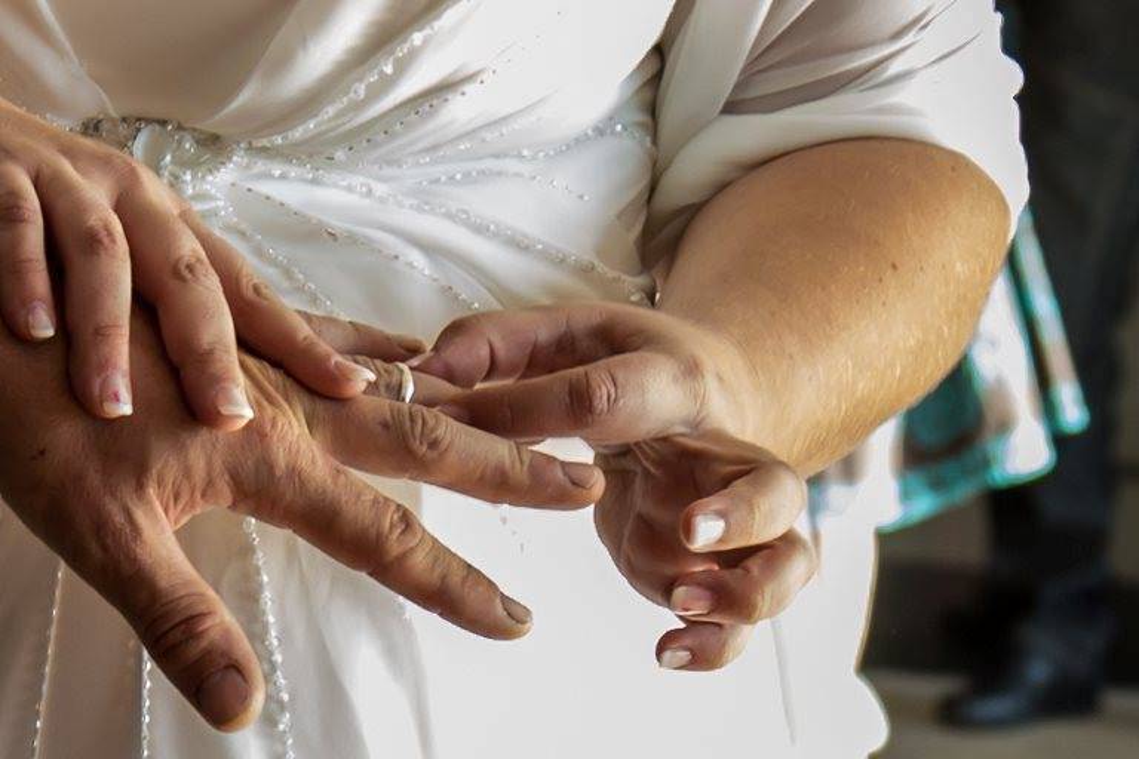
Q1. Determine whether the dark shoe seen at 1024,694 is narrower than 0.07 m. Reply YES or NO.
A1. NO

